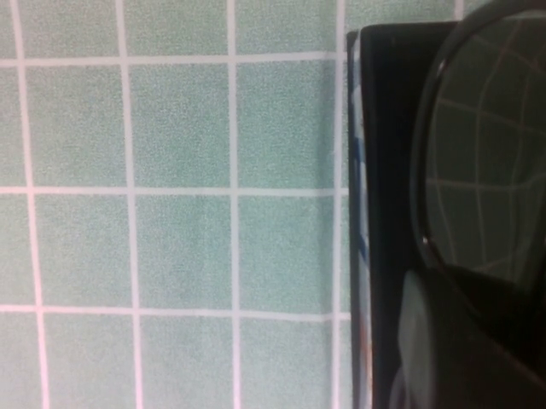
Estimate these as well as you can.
- So how far away from us is pixel <185, 23> in this picture, in mm?
= 188
- In terms of distance from the camera, does pixel <525, 348> exceed pixel <305, 344>?
= Nope.
- From this vantage point, how far off is pixel <210, 18>, in mm?
= 187
- Camera-to-pixel <61, 268> range, in mm?
= 206
- Could you work out the distance between pixel <185, 23> and pixel <305, 344>, in mm?
= 129
